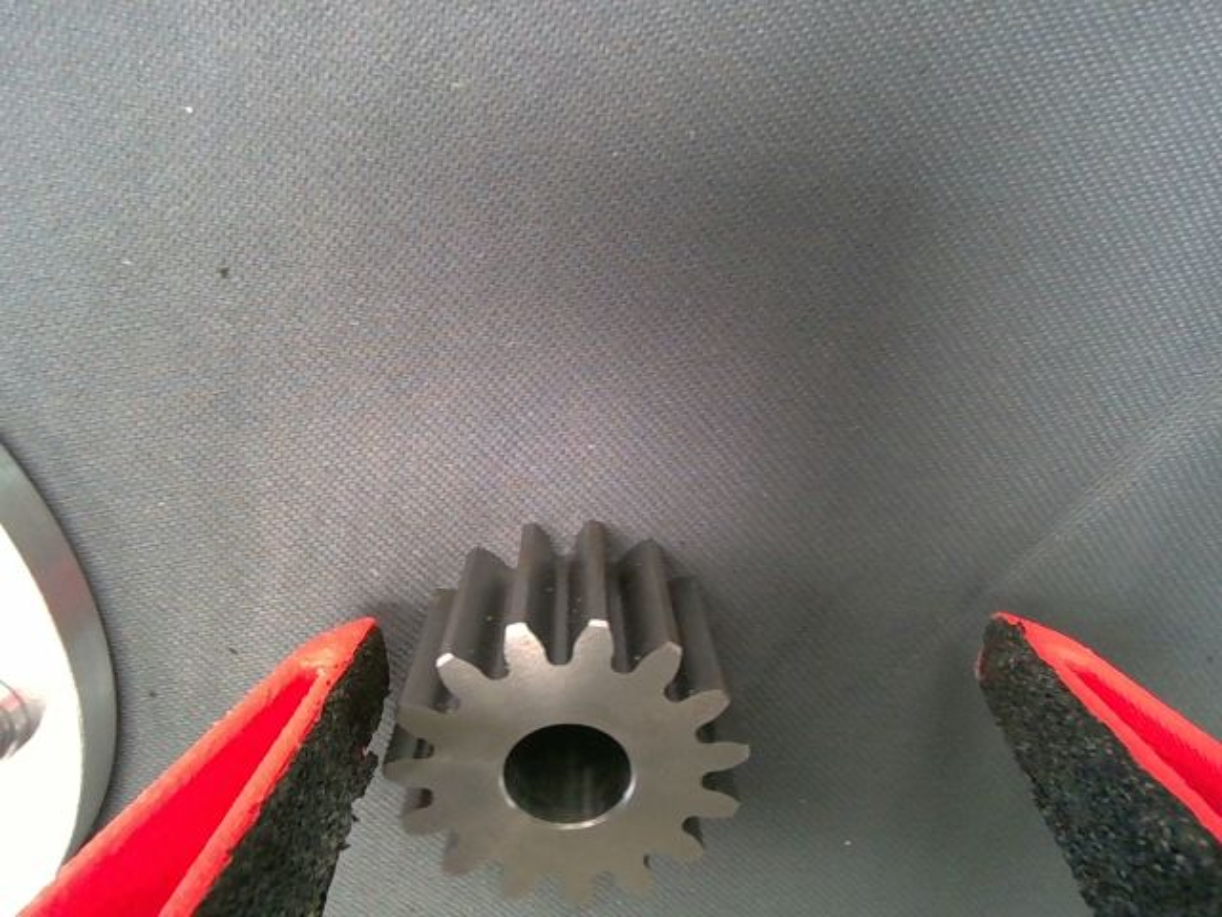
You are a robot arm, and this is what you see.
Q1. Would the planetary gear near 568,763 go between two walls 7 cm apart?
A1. Yes

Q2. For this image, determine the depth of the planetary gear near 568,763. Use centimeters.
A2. 9.0 cm

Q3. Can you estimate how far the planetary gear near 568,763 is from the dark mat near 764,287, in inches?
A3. 2.5 in

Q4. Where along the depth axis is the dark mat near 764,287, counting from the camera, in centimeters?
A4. 9.0 cm

